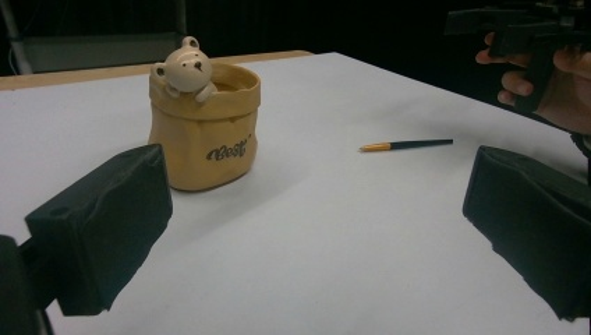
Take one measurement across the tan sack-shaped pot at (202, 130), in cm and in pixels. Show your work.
Real span ≈ 7.2 cm
Opposite edges: (152, 125), (254, 125)
Apparent span = 254 - 152 = 102 px
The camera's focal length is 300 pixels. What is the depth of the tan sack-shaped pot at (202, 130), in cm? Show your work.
Depth = focal length * real span / apparent span = 300 * 7.2 / 102 = 21.2 cm
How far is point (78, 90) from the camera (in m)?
0.340
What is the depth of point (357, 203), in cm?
24.8
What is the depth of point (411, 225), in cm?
23.5
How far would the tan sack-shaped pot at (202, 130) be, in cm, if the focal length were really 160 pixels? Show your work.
Depth = focal length * real span / apparent span = 160 * 7.2 / 102 = 11.3 cm
